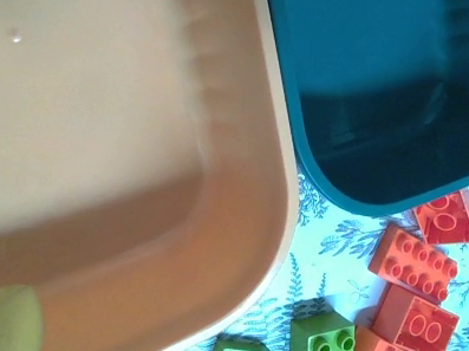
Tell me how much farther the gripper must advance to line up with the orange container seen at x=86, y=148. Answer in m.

0.11 m

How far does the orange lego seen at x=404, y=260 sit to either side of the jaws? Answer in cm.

9 cm to the right

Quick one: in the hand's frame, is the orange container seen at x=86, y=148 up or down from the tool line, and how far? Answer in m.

0.02 m down

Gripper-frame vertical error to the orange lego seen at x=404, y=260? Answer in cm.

12 cm down

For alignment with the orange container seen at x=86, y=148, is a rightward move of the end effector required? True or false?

false

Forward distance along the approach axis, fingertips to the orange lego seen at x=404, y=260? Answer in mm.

154 mm

